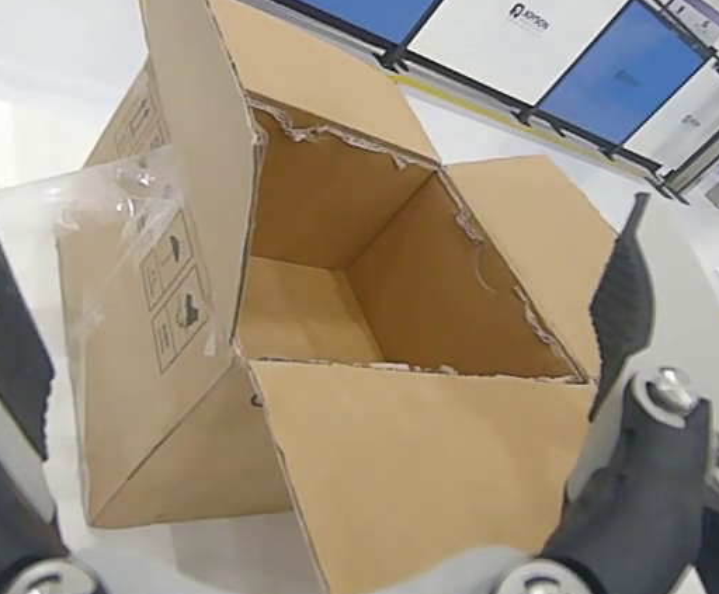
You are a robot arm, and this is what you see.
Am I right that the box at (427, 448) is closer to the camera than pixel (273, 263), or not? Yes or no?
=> yes
